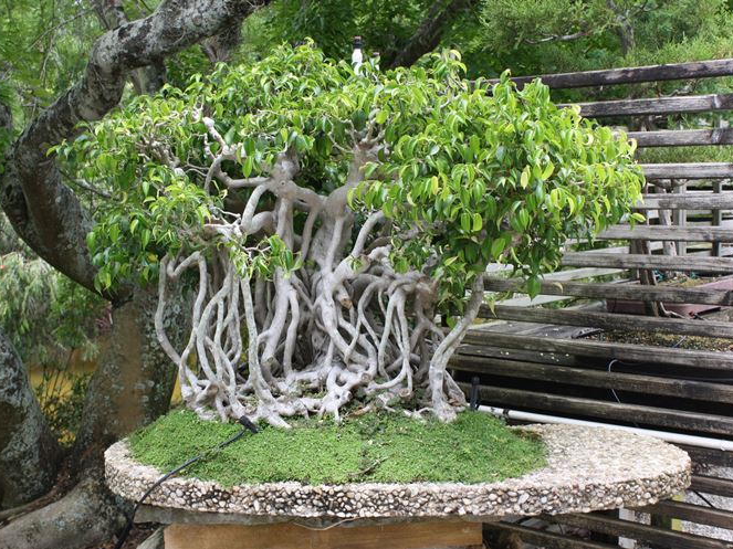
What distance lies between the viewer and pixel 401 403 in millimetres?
3743

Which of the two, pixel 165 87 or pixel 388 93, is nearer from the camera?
pixel 388 93

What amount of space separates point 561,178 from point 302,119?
1.03 meters

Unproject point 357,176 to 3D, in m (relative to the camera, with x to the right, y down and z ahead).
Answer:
(-0.04, -0.44, 3.70)

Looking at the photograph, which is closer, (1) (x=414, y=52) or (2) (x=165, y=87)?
(2) (x=165, y=87)

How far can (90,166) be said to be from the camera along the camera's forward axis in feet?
12.4

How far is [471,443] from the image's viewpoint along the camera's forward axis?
3.43 meters

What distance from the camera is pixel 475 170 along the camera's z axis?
2968mm

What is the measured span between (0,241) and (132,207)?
21.1 ft

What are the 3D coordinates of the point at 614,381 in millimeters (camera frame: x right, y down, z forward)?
(1302, 564, 4357)

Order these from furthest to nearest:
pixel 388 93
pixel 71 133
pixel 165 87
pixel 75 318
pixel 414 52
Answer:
pixel 75 318 → pixel 414 52 → pixel 71 133 → pixel 165 87 → pixel 388 93

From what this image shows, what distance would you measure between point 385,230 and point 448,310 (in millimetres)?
556

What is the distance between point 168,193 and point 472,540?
1.89 m

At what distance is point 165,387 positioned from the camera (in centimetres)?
582

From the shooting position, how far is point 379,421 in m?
3.53

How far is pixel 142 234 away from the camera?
331 centimetres

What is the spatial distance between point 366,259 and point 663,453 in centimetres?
152

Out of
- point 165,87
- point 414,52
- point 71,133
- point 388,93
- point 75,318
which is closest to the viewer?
point 388,93

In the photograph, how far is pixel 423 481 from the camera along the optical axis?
10.2 ft

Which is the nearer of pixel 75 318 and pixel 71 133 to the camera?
pixel 71 133

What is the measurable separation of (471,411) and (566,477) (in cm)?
79

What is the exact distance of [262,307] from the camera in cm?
400

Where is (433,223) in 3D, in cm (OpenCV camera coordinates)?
(27, -21, 335)
